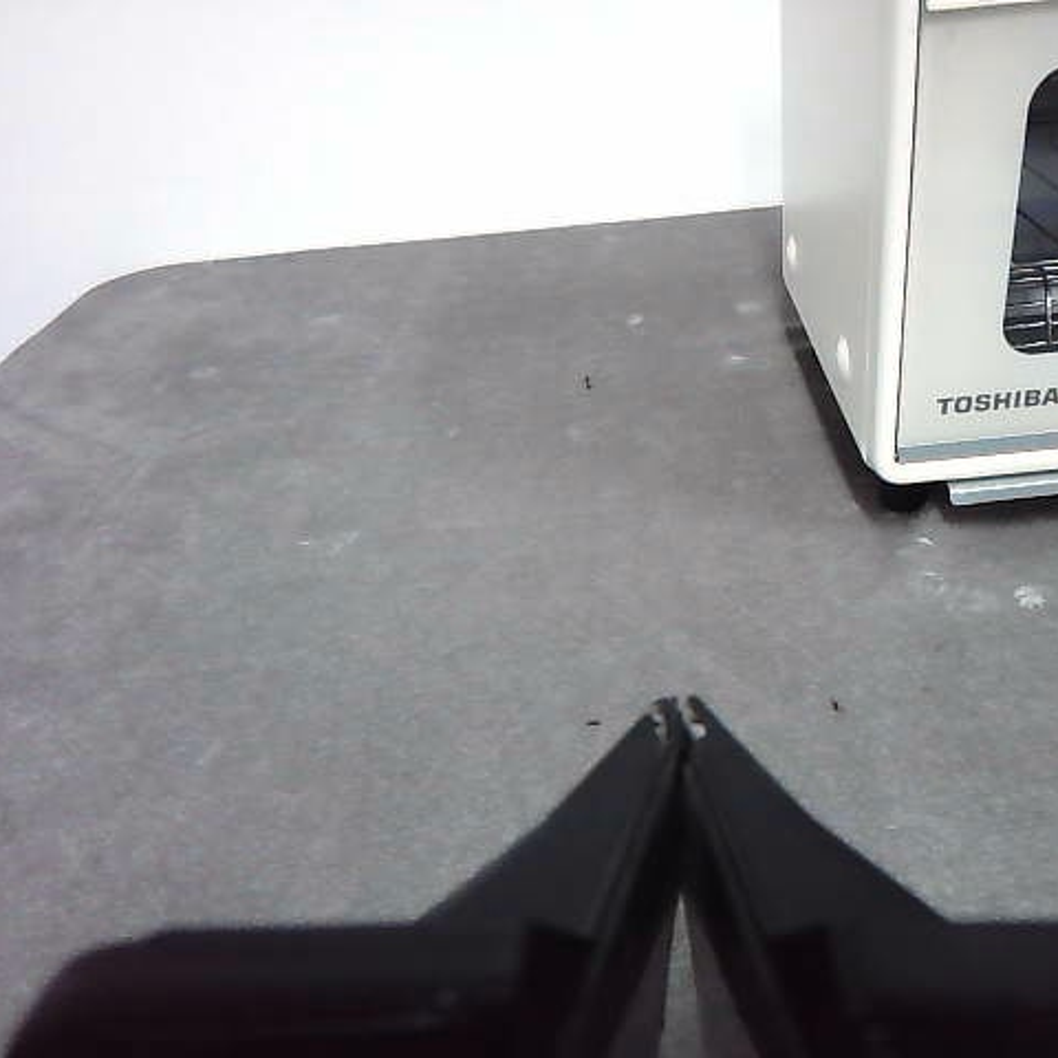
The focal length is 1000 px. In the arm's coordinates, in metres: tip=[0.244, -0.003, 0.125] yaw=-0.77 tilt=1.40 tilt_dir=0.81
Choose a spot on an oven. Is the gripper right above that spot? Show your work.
Oven: at (1045, 331)
Spot straight below the gripper: below the picture
Error right in the picture ≈ 0.117 m
Error up in the picture ≈ 0.222 m
Picture right, in the arm's axes = (cos(yaw), sin(yaw)) = (cos(-0.77), sin(-0.77)) = (0.718, -0.696)
Picture up, in the arm's axes = (-sin(yaw), cos(yaw)) = (0.696, 0.718)
Move = error right * picture right + error up * picture up = 0.117 * (0.718, -0.696) + 0.222 * (0.696, 0.718) = (0.239, 0.078) m
Target = tip + move = (0.244, -0.003) + (0.239, 0.078) = (0.483, 0.075) m
Distance to move = sqrt(0.239^2 + 0.078^2) = 0.251 m
Lined up (within 0.02 m)? 0.251 >= 0.02, so no
